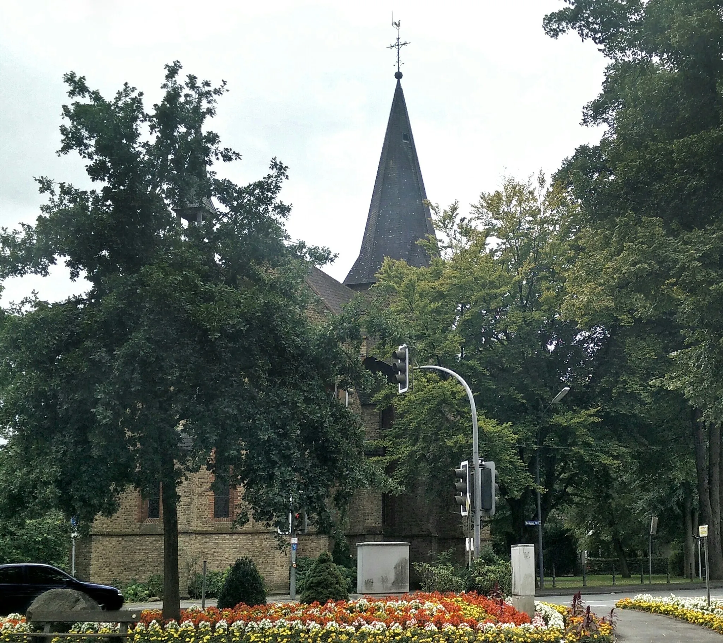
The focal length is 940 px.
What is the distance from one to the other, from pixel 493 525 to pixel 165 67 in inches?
1281

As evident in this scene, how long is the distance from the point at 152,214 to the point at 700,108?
1112 centimetres

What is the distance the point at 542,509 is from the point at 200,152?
75.4ft

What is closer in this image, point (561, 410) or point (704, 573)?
point (561, 410)

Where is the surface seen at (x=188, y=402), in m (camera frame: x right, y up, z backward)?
(-2.93, -1.37, -15.91)

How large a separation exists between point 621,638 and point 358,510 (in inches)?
958

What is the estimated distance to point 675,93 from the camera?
63.0ft

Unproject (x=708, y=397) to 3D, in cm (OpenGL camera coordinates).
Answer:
(706, -154, -1906)

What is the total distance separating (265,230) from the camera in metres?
17.5

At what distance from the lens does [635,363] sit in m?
32.3

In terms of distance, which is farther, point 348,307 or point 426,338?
point 426,338

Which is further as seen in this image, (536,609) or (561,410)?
(561,410)

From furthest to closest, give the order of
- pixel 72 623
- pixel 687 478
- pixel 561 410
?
1. pixel 687 478
2. pixel 561 410
3. pixel 72 623

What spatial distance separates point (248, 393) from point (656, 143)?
999cm

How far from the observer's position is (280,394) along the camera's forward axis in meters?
16.5

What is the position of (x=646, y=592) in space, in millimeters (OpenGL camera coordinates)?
(9558, -9079, -31406)

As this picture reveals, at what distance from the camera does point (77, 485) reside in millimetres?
15453

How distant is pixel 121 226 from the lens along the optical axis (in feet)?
54.4

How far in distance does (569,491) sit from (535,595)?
17919 millimetres

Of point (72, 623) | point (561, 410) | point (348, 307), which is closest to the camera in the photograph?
point (72, 623)

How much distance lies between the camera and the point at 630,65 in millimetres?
21250

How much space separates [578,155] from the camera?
26.6 m

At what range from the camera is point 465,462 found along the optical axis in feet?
63.7
